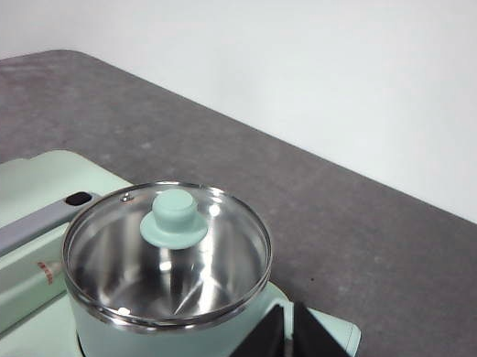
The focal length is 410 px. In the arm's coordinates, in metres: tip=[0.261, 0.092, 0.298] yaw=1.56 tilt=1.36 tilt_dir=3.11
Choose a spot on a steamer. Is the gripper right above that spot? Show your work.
Steamer: pixel (160, 340)
Where the gripper would land: below the image
Gap right in the image ~ -0.064 m
Gap up in the image ~ 0.096 m
Image right, in the arm's axes = (cos(yaw), sin(yaw)) = (cos(1.56), sin(1.56)) = (0.011, 1.000)
Image up, in the arm's axes = (-sin(yaw), cos(yaw)) = (-1.000, 0.011)
Move = gap right * image right + gap up * image up = -0.064 * (0.011, 1.000) + 0.096 * (-1.000, 0.011) = (-0.097, -0.063) m
New position = tip + move = (0.261, 0.092) + (-0.097, -0.063) = (0.164, 0.029) m
Length of the move = sqrt((-0.097)**2 + (-0.063)**2) = 0.116 m
Lined up (within 0.02 m)? 0.116 >= 0.02, so no
